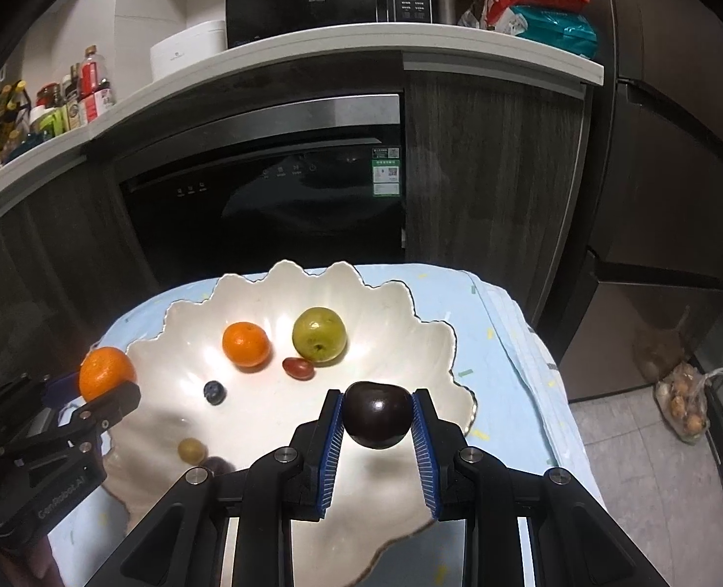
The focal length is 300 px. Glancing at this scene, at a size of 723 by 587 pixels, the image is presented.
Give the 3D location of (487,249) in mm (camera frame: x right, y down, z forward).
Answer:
(238, -87, 537)

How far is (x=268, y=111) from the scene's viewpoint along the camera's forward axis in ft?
1.317

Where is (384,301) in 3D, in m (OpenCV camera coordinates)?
(0.020, 0.007, 0.257)

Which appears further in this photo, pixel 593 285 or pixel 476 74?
pixel 593 285

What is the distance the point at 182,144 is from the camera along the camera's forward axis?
42.7 cm

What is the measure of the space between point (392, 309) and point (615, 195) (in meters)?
0.442

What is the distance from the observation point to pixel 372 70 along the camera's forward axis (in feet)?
1.180

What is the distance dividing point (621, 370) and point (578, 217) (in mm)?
463

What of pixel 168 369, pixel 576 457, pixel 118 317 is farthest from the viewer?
pixel 118 317

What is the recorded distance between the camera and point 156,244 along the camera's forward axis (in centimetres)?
56.1

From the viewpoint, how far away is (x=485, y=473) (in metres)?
0.060

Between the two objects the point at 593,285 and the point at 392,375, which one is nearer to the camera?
the point at 392,375

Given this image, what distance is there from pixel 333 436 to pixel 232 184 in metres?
0.515

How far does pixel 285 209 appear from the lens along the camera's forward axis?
514 mm

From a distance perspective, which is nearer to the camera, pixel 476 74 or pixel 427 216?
pixel 476 74

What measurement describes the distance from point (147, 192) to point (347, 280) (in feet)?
1.692

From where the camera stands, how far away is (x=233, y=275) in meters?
0.290

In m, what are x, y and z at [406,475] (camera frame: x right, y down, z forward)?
(0.027, 0.113, 0.162)

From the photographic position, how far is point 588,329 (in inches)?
18.96

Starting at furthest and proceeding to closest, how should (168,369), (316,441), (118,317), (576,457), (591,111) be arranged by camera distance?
1. (118,317)
2. (591,111)
3. (168,369)
4. (576,457)
5. (316,441)

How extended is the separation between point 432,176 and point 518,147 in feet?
0.524

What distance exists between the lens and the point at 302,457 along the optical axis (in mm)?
72

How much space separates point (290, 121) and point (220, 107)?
13.1 cm
